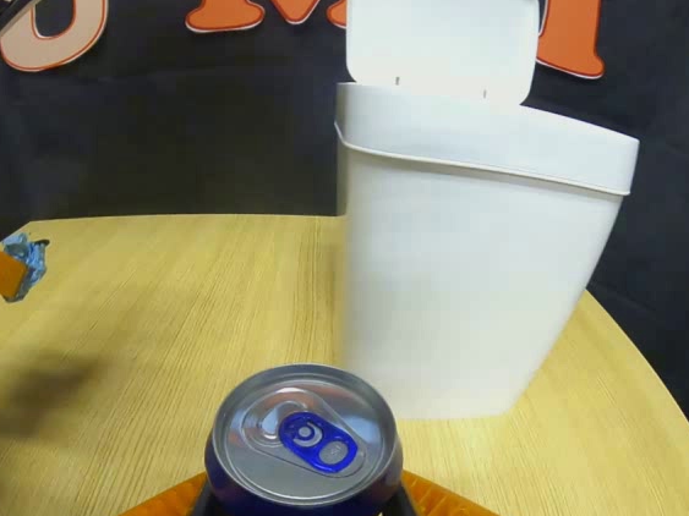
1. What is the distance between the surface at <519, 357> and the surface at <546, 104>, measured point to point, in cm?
About 45 cm, straight-line.
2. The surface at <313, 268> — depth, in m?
Roughly 0.48 m.
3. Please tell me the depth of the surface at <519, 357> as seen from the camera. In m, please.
The depth is 0.24 m.
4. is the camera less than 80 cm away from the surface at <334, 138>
yes
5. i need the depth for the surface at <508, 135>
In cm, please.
Close to 16 cm.
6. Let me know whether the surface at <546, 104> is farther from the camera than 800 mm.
no
